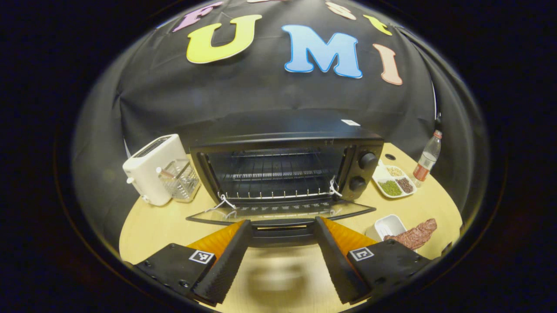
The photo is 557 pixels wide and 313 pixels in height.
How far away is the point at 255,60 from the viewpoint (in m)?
0.385

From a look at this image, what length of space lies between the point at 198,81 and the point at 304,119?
464mm

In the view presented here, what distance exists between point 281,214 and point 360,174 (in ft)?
0.636

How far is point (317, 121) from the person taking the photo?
0.892ft

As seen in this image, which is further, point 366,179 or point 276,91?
point 276,91

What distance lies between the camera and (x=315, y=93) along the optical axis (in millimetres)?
470

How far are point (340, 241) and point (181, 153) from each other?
49.5cm

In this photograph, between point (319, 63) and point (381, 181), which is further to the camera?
point (319, 63)

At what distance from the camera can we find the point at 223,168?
296mm

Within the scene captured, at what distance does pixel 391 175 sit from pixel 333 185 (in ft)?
0.842

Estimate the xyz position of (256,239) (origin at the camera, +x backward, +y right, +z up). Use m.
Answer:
(-0.134, -0.025, -0.105)

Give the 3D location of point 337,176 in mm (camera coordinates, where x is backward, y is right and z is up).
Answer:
(-259, 118, -40)

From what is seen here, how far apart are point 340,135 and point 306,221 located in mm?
151

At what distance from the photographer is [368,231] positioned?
0.675 feet

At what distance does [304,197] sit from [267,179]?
0.113 metres

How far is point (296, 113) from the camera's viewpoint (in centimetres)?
34.1

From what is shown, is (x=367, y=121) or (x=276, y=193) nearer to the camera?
(x=276, y=193)

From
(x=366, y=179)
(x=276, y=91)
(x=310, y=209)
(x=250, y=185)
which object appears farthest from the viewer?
(x=276, y=91)

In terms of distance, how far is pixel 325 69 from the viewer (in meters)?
0.415

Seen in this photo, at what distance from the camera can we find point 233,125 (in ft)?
0.906

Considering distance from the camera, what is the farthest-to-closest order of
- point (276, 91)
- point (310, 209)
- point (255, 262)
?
1. point (276, 91)
2. point (310, 209)
3. point (255, 262)

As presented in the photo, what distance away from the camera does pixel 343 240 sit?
0.280ft

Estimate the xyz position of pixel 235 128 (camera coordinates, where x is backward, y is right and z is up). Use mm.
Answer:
(-253, -83, 67)
